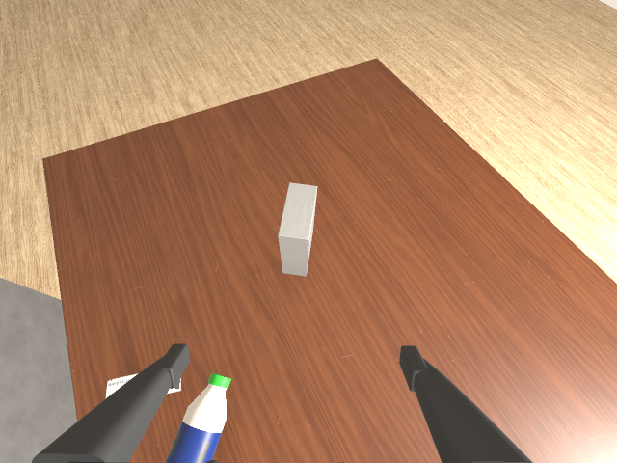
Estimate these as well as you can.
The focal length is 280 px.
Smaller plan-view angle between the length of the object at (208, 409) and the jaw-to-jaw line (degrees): 75
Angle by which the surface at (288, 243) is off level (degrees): 90
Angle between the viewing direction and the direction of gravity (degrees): 29
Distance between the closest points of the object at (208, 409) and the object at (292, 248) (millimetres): 185
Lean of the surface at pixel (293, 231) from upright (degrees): 89
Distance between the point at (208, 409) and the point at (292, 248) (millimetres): 241
